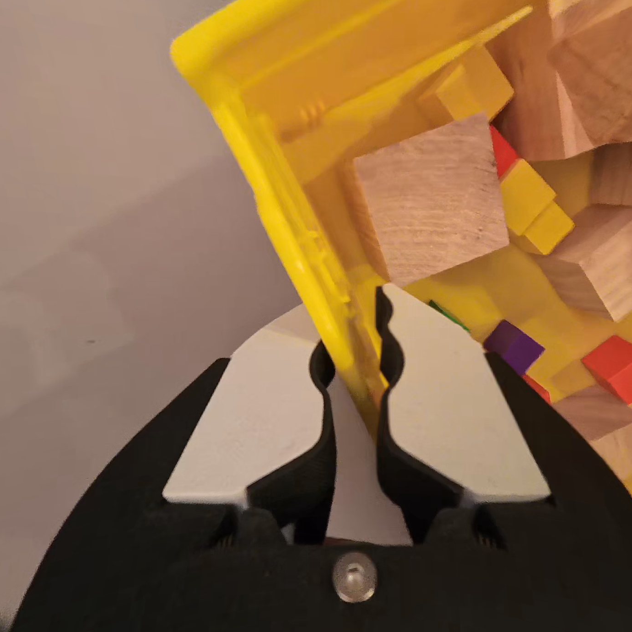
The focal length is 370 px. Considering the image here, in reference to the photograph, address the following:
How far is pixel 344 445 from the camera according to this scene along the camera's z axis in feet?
0.812

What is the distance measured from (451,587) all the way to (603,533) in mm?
28

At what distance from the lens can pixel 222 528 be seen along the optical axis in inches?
2.43

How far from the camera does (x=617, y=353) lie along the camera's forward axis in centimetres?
19.3

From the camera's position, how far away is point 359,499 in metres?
0.260

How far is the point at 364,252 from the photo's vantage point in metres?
0.184

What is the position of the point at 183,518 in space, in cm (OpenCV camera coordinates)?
(-2.1, 3.3, 6.2)

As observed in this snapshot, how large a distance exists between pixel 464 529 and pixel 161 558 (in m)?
0.046

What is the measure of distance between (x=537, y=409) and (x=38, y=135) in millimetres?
250

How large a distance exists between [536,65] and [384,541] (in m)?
0.299

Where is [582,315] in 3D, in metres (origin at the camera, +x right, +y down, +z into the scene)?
(0.154, -0.001, 0.196)

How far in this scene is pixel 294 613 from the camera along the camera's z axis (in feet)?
0.150

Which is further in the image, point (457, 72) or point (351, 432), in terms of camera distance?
point (351, 432)

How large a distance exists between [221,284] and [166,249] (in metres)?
0.034

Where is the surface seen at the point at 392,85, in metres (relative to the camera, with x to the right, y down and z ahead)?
(0.034, -0.100, 0.158)

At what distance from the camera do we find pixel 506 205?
155 mm

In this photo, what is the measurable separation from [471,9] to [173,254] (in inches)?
6.95

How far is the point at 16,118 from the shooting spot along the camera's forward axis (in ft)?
0.660

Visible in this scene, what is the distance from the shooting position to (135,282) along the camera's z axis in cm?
22.2
